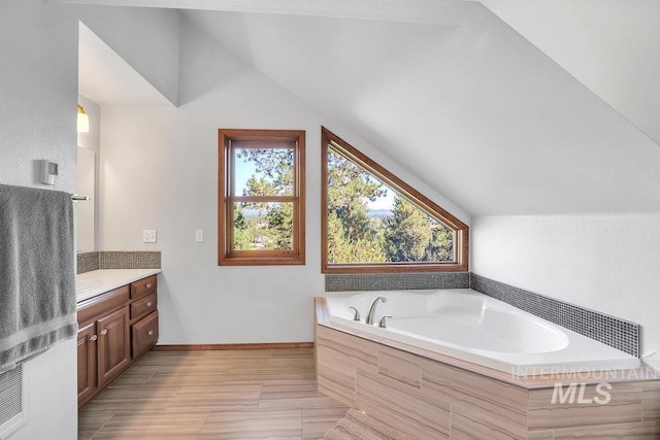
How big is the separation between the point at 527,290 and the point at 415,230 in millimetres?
1139

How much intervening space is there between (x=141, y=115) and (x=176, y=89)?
41 cm

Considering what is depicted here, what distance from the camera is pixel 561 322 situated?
2.16 metres

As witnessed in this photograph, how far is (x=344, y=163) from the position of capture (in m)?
3.28

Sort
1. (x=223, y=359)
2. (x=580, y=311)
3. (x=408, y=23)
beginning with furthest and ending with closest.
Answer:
1. (x=223, y=359)
2. (x=580, y=311)
3. (x=408, y=23)

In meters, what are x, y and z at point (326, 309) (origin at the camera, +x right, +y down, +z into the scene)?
(-0.03, 0.73, 2.69)

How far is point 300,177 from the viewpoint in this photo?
3.21 metres

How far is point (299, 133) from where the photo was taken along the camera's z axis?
3188 millimetres

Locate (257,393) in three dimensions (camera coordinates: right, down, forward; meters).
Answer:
(-0.52, 1.24, 2.37)

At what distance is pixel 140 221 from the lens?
312 centimetres

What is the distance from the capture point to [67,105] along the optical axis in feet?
5.62

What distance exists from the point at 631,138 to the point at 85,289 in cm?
300

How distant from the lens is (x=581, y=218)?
1998 millimetres

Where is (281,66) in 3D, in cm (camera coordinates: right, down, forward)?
(-42, -132, 284)

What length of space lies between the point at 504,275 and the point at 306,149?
208 cm

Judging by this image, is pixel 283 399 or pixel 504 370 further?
pixel 283 399

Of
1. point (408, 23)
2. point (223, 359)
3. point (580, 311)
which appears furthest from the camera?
point (223, 359)

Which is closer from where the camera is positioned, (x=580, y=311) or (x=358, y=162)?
(x=580, y=311)

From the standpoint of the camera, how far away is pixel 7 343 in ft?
4.23

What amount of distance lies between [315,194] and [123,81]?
70.6 inches

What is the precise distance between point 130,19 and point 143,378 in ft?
8.70

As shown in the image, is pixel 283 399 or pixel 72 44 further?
pixel 283 399

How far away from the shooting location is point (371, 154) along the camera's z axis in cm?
321
